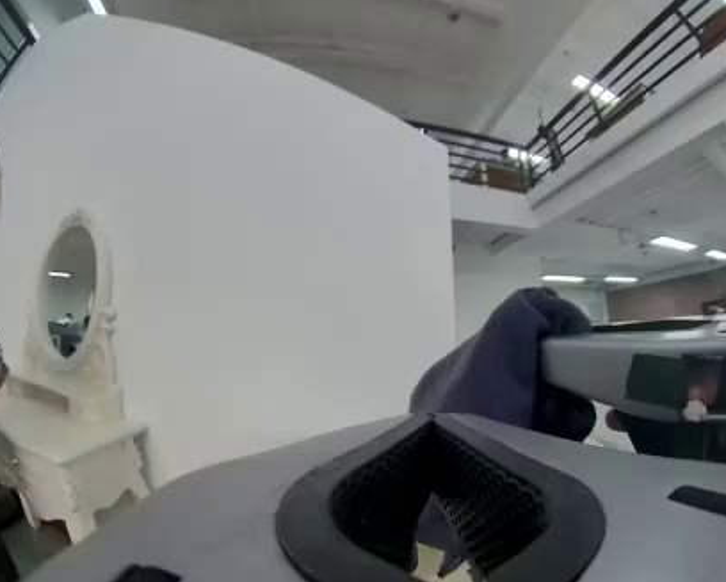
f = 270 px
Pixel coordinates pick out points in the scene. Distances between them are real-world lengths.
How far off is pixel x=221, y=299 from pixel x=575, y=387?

1.128 m

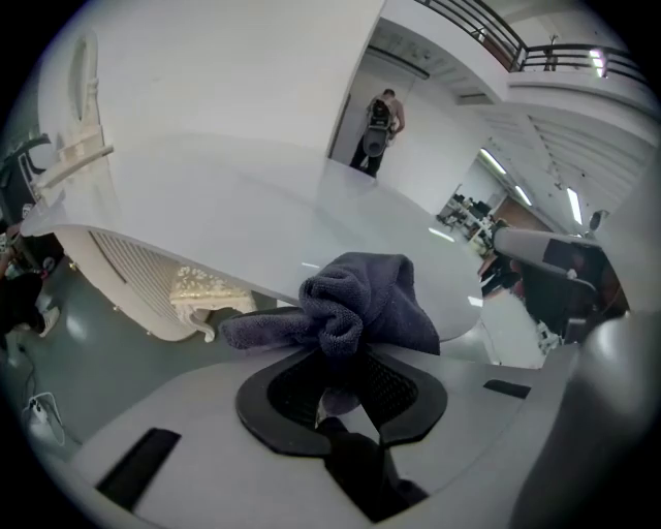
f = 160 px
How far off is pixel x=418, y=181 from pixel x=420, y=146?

0.704 m

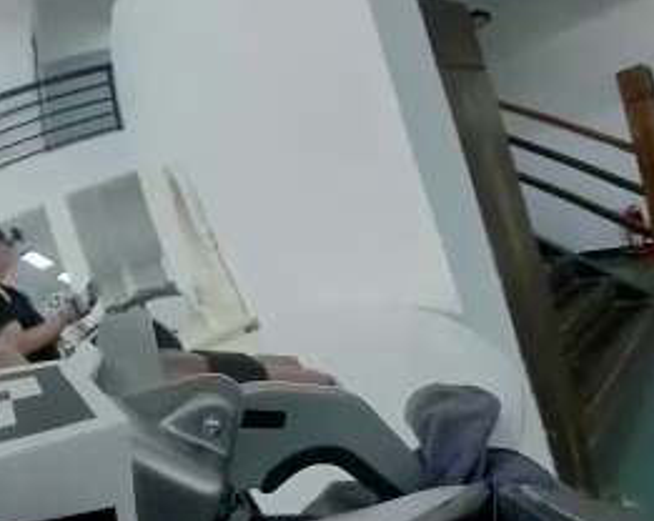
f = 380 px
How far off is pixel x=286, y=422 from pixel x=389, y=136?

0.541 m

